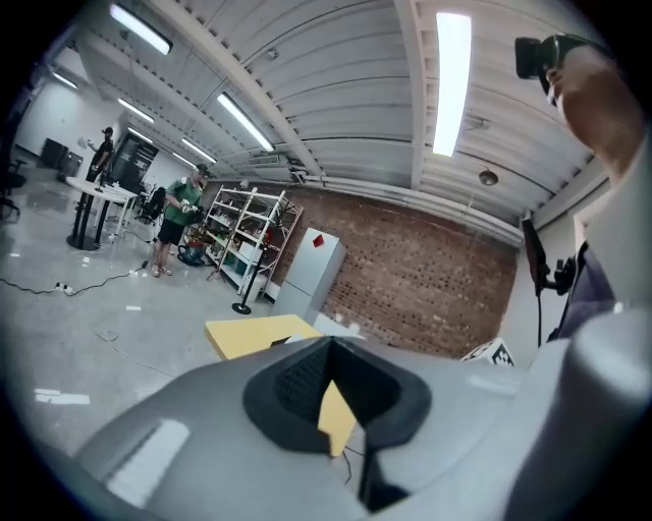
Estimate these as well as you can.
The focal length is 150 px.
the camera and the surface at x=243, y=281 more than 400 cm apart?

No

Do you think the surface at x=271, y=183 or the surface at x=419, y=218 is closer to the camera?

The surface at x=419, y=218

How far do you reckon the surface at x=419, y=218 is from the surface at x=389, y=180? Measure in cm.

83 cm

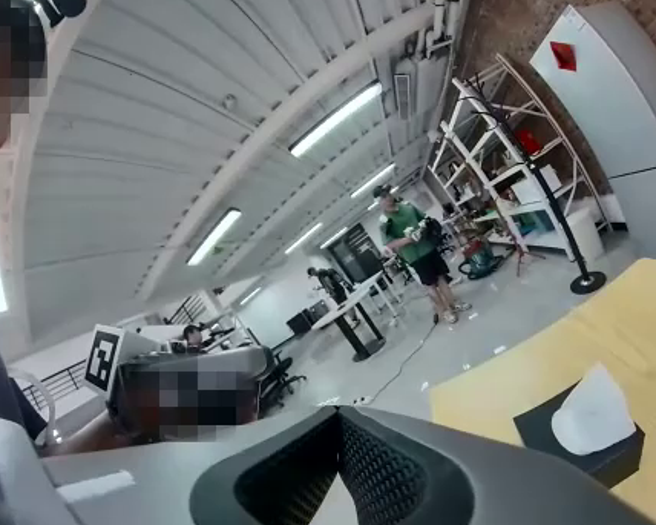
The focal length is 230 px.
the camera and the surface at x=161, y=160 more than 300 cm apart?

No

Do you think the surface at x=212, y=396 or the surface at x=443, y=172 is closer to the camera?

The surface at x=212, y=396

How far do you reckon the surface at x=480, y=309 is from the surface at x=400, y=254? Measure in cm.

103 cm

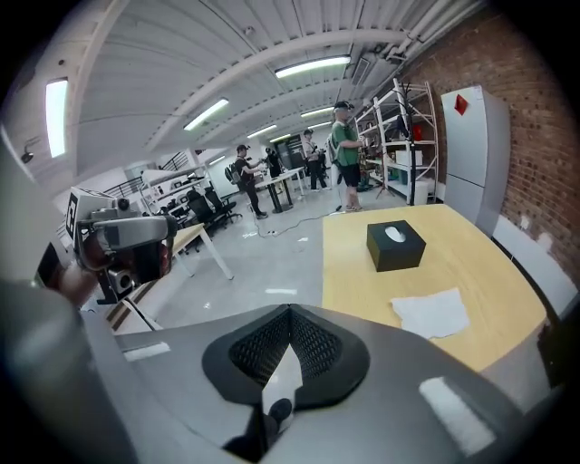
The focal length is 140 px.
the camera and the surface at x=263, y=256 more than 400 cm apart?

No

Do you think the surface at x=330, y=276 or the surface at x=375, y=158 is closer to the camera?

The surface at x=330, y=276

How far do you reckon the surface at x=187, y=269 is from the surface at x=263, y=256? Measure in cm.

126 cm

